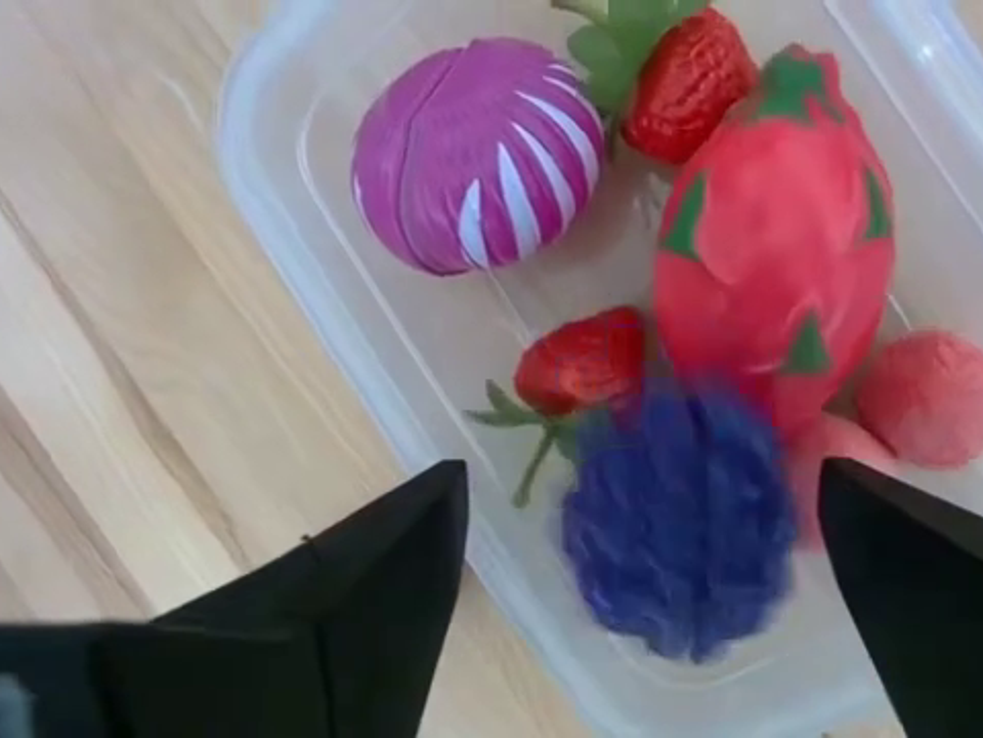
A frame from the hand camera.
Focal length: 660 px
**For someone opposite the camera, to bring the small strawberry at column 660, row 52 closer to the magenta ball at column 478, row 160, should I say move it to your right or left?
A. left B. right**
B.

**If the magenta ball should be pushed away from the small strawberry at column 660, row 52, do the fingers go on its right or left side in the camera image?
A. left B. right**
B.

